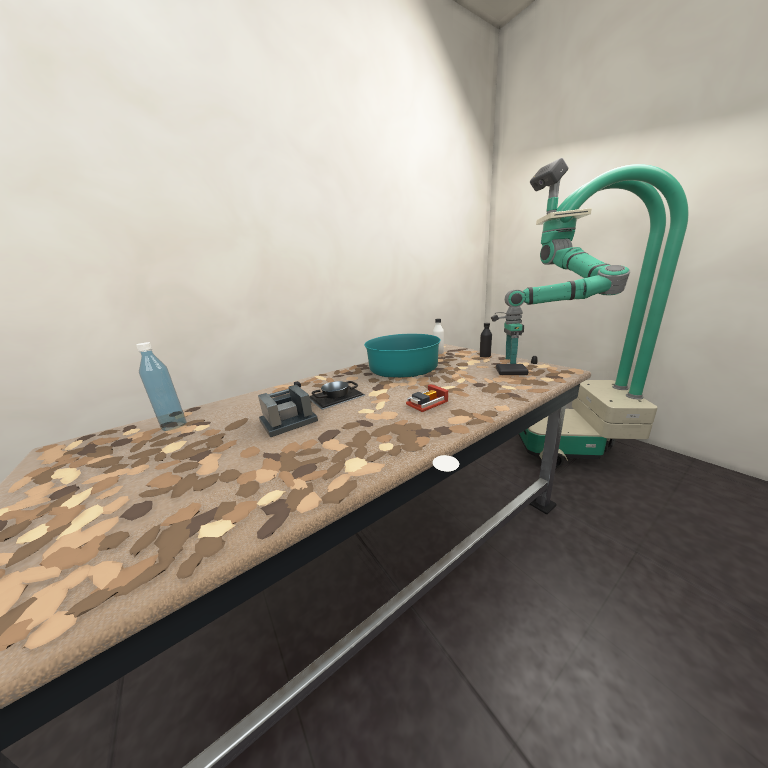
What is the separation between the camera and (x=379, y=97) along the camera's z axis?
1648mm

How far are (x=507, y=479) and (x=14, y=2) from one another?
276.3 centimetres

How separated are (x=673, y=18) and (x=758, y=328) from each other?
158.4 cm

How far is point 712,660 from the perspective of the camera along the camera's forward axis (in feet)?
2.870

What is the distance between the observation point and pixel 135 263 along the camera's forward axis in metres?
1.236

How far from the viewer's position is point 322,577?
121.2 centimetres

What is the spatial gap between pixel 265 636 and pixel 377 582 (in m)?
0.438

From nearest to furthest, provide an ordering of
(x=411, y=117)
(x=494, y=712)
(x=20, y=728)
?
1. (x=20, y=728)
2. (x=494, y=712)
3. (x=411, y=117)

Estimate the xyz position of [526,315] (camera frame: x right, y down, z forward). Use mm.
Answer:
(1191, -573, 2366)

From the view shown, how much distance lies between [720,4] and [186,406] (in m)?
3.145

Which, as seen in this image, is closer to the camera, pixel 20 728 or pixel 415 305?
pixel 20 728

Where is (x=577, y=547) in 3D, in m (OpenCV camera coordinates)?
(0.857, 0.724, 1.254)

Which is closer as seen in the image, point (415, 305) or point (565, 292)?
point (565, 292)

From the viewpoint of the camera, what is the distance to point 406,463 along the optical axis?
27.97 inches

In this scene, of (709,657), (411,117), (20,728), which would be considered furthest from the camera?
(411,117)

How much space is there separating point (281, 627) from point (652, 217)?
2515 mm

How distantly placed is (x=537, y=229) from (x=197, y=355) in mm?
2439

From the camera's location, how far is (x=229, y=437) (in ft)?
2.962

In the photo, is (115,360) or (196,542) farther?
(115,360)

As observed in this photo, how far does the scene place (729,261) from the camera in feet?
4.728

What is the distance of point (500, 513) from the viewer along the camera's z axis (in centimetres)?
123.6

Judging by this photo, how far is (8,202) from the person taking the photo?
1.010 m

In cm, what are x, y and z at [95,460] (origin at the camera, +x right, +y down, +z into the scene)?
(-84.3, 22.3, 82.6)
